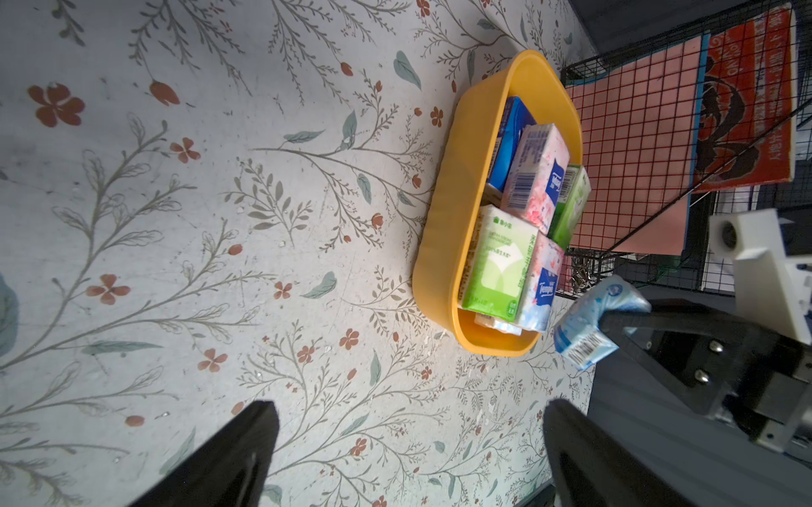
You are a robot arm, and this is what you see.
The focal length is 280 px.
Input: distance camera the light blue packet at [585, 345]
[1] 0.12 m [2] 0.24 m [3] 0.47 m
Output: 2
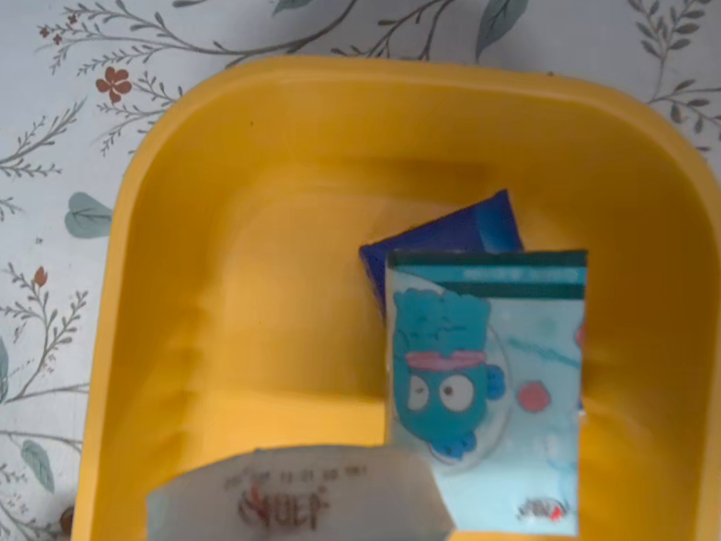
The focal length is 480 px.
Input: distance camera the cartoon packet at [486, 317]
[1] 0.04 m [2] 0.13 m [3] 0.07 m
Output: 2
